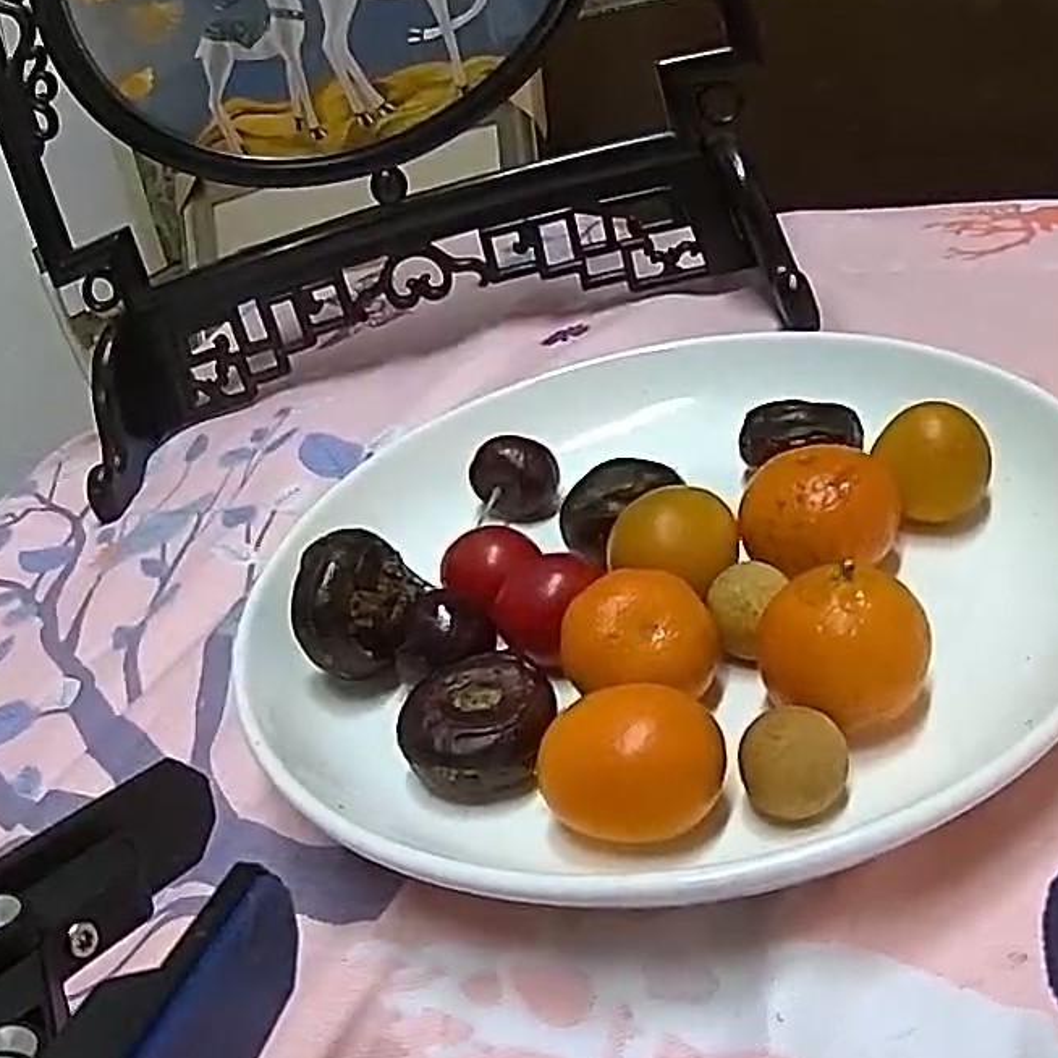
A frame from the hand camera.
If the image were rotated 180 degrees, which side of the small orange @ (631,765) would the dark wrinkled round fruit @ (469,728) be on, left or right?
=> right
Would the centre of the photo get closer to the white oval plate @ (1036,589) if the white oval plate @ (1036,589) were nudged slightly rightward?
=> no
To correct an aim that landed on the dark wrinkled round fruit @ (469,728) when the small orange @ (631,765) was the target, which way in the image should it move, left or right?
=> right
